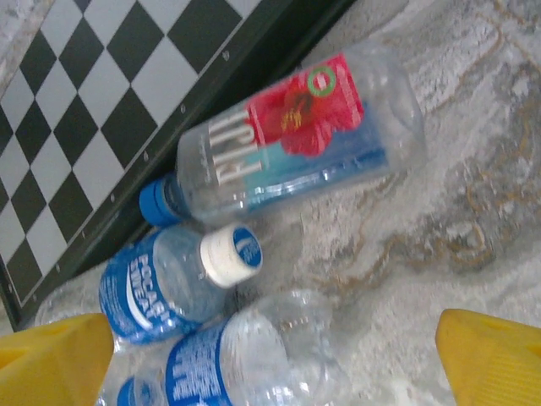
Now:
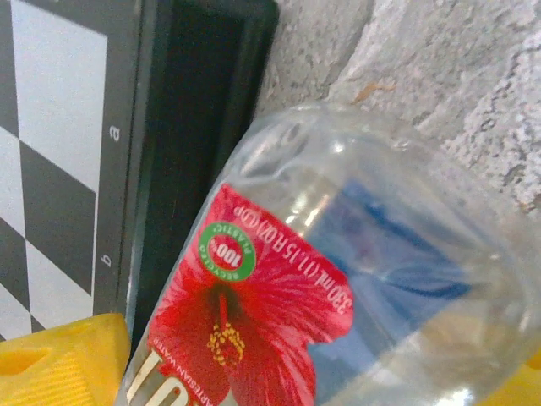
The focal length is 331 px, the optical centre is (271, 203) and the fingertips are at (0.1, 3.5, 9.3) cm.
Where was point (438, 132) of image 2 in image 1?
[409, 68]
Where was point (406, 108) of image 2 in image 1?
[400, 54]
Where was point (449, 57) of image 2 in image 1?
[425, 39]
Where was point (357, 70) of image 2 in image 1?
[386, 30]
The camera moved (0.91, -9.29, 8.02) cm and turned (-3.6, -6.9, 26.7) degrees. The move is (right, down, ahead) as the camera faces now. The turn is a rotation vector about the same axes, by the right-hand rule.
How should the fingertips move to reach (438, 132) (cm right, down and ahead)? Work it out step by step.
Match in image 1: (409, 68)
Lens distortion: small
With the camera's turn undone = (409, 68) rotated by (3.6, 6.9, -26.7) degrees = (374, -25)
Shift in y = -25 - 132 = -157 px
Pixels from centre = -25 - 203 = -228 px
Depth = (focal length * move down - pixels from centre * move ahead) / shift = (331 * (-9.29) - (-228) * 8.02) / (-157) = (-3074.99 - (-1828.56)) / (-157) = -1246.43 / (-157) = 7.9 cm
Right of the camera = (x - centre x) * depth / focal length = (438 - 271) * 7.9 / 331 = 4.0 cm
Down from the camera = (y - centre y) * depth / focal length = (132 - 203) * 7.9 / 331 = -1.7 cm
From the fingertips = (right, down, depth) - fingertips = (4.0, -1.7, 7.9) - (0.1, 3.5, 9.3) = (3.9, -5.2, -1.4) cm
If I closed now, would that point be between the fingertips? no
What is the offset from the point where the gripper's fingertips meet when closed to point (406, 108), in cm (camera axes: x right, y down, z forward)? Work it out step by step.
Match in image 1: (400, 54)
Lens distortion: small
With the camera's turn undone = (400, 54) rotated by (3.6, 6.9, -26.7) degrees = (358, -34)
Shift in y = -34 - 108 = -142 px
Pixels from centre = -34 - 203 = -237 px
Depth = (focal length * move down - pixels from centre * move ahead) / shift = (331 * (-9.29) - (-237) * 8.02) / (-142) = (-3074.99 - (-1900.74)) / (-142) = -1174.25 / (-142) = 8.3 cm
Right of the camera = (x - centre x) * depth / focal length = (406 - 271) * 8.3 / 331 = 3.4 cm
Down from the camera = (y - centre y) * depth / focal length = (108 - 203) * 8.3 / 331 = -2.4 cm
From the fingertips = (right, down, depth) - fingertips = (3.4, -2.4, 8.3) - (0.1, 3.5, 9.3) = (3.3, -5.9, -1.0) cm
If I closed now, would that point be between the fingertips? no
